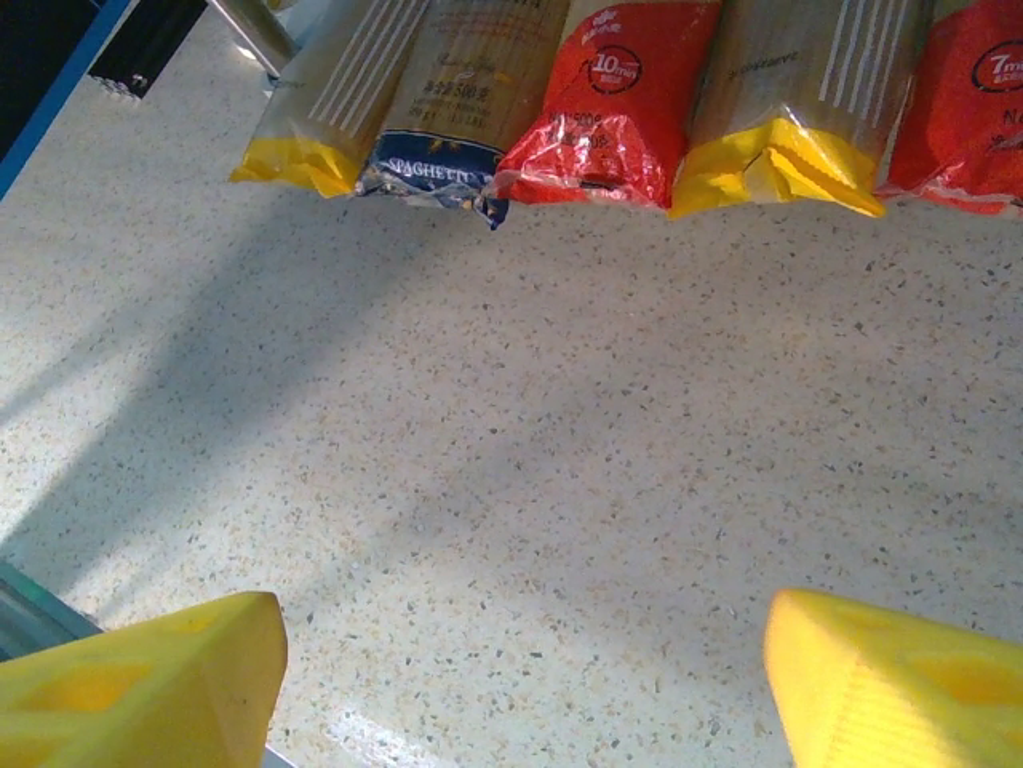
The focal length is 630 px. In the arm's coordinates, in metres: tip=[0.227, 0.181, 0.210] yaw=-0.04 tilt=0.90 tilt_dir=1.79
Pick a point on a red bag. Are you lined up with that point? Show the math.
Red bag: at (609, 143)
Where the gripper would land if lowered straight down: (669, 644)
Error right in the picture ≈ 0.007 m, ignoring height (the point only appears left of the landing spot because of the viewpoint)
Error up in the picture ≈ 0.177 m
Picture right, in the arm's axes = (cos(yaw), sin(yaw)) = (cos(-0.04), sin(-0.04)) = (0.999, -0.040)
Picture up, in the arm's axes = (-sin(yaw), cos(yaw)) = (0.040, 0.999)
Move = error right × picture right + error up × picture up = 0.007 × (0.999, -0.040) + 0.177 × (0.040, 0.999) = (0.014, 0.177) m
Goal = tip + move = (0.227, 0.181) + (0.014, 0.177) = (0.241, 0.358) m
Distance to move = √(0.014² + 0.177²) = 0.178 m
Lined up (within 0.02 m)? 0.178 ≥ 0.02, so no
